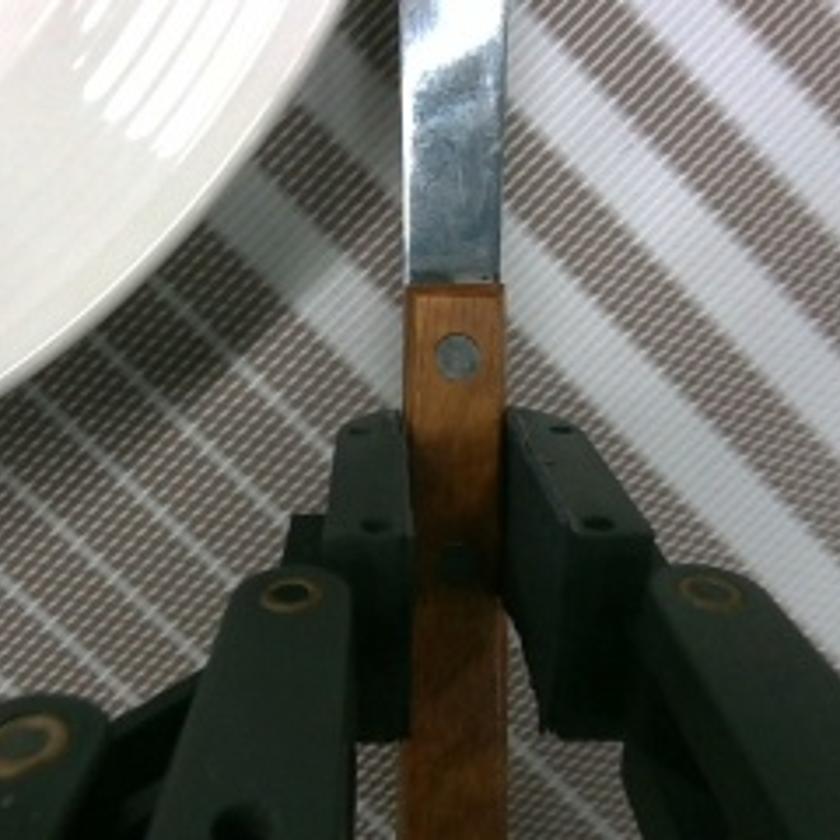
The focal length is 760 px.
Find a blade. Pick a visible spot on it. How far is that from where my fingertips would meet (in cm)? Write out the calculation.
Where the fingertips would meet: at (457, 470), depth ≈ 11.4 cm
Blade: at (446, 215), depth ≈ 9.2 cm
Ahead = object depth − fingertip depth = 9.2 − 11.4 = -2.2 cm
Right of the fingertips ≈ -0.3 cm
Down from the fingertips ≈ -3.2 cm
Distance = √(ahead² + right² + down²) = √((-2.2)² + (-0.3)² + (-3.2)²) = 3.9 cm
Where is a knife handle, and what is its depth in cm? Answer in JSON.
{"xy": [456, 775], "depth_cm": 9.2}
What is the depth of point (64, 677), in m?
0.12
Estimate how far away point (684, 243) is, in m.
0.12
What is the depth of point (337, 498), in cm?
7.6
